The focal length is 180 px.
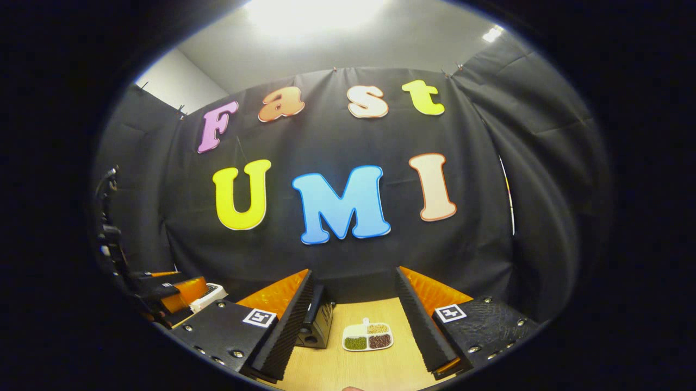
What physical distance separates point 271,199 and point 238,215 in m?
0.181

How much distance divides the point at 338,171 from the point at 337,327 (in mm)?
687

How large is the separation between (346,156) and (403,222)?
14.85 inches

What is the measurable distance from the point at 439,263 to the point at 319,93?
1085 millimetres

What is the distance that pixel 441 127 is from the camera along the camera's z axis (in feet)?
2.384

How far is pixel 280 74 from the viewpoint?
1.065 m

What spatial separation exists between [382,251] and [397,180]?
32.4cm

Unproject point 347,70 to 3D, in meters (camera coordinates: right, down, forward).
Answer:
(-0.011, -0.880, 0.782)

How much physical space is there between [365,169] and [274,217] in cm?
42.5

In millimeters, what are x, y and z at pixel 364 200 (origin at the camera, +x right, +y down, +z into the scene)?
(57, 4, 663)

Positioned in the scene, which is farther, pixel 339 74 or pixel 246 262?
pixel 339 74

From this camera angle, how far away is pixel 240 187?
665 mm

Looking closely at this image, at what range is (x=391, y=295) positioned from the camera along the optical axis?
640 millimetres

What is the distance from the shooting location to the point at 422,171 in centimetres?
68.6

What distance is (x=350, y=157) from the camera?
68.7cm

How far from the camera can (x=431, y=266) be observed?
2.129ft

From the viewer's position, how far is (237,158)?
0.679 metres

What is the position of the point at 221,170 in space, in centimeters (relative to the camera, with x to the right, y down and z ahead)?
(-61.8, -15.8, 66.4)

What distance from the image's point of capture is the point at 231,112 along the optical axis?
700 millimetres
